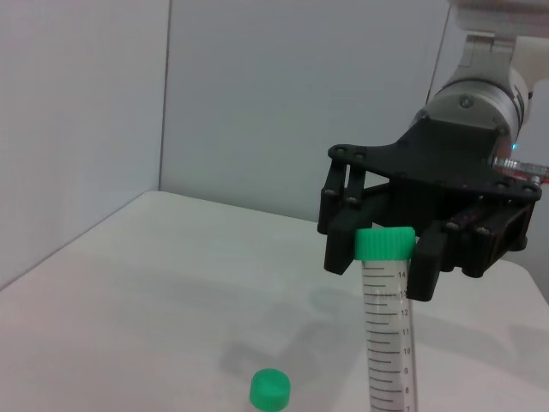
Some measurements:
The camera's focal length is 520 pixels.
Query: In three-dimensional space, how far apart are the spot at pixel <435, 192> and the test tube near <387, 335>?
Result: That's roughly 7.9 centimetres.
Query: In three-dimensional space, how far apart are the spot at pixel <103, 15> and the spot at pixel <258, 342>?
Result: That's roughly 41.1 centimetres.
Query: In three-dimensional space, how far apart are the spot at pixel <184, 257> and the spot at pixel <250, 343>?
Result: That's roughly 18.4 centimetres.
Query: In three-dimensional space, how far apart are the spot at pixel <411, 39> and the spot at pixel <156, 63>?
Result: That's roughly 36.9 centimetres.
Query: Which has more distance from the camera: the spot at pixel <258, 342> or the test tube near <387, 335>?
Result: The more distant is the spot at pixel <258, 342>.
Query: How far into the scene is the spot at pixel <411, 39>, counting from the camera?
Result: About 74.1 centimetres from the camera.
